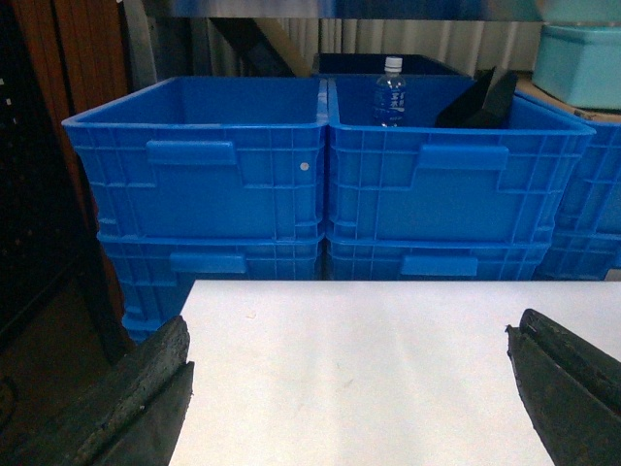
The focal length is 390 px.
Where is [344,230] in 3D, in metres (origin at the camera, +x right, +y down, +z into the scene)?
(0.033, -0.016, 0.533)

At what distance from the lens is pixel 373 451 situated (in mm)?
333

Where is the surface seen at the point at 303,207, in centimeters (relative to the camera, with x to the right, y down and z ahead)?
(-2.3, -4.6, 51.0)

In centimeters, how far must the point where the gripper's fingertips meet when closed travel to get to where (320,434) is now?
28.8

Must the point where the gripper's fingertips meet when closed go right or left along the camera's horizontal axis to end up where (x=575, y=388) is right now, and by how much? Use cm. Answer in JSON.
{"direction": "right", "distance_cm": 4.4}

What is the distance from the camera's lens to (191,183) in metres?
0.486

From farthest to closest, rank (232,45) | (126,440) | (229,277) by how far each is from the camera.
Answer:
(232,45) → (229,277) → (126,440)

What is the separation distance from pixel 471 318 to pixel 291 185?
27.6cm

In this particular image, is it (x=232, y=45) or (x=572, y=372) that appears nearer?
(x=572, y=372)

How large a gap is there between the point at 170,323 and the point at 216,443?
0.294 meters

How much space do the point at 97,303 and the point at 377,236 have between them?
2.862 ft

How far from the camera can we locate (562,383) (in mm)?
85

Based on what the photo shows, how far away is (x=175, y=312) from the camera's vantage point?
600mm

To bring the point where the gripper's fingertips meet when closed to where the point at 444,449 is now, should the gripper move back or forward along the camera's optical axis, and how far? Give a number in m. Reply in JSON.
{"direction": "forward", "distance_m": 0.236}

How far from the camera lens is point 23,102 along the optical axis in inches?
30.92

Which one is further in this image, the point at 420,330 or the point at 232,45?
the point at 232,45

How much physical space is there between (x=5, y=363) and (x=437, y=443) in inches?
35.24

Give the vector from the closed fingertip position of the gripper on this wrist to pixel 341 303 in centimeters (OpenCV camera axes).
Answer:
(1.7, 5.6, 40.6)

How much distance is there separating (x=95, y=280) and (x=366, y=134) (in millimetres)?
877

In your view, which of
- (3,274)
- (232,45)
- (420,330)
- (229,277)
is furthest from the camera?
(232,45)

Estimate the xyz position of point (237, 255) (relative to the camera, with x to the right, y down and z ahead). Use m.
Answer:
(-0.113, 0.018, 0.534)

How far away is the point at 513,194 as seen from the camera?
1.646 feet

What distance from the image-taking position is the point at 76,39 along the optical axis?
77.0 cm

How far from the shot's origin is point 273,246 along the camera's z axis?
0.536 meters

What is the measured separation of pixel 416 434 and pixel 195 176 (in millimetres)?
372

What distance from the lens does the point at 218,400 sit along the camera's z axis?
378mm

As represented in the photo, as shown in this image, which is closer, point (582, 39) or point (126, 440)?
point (126, 440)
